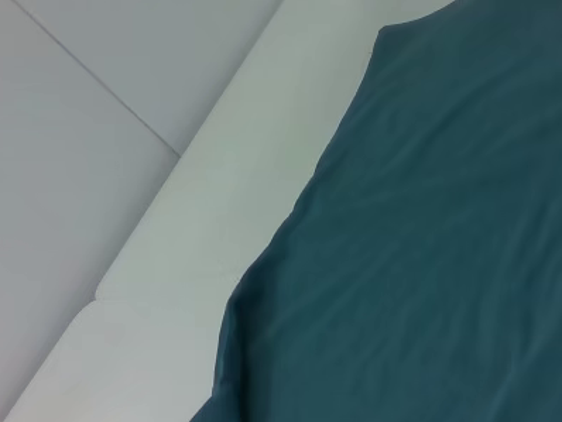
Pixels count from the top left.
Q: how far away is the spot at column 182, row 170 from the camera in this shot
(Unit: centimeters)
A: 101.9 centimeters.
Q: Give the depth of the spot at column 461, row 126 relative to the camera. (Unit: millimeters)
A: 608 millimeters.
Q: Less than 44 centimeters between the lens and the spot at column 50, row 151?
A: No.
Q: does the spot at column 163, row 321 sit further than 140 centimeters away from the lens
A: No.
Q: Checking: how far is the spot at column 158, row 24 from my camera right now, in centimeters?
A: 107.3 centimeters.
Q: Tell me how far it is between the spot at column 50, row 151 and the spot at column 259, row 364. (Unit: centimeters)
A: 48.9 centimeters.
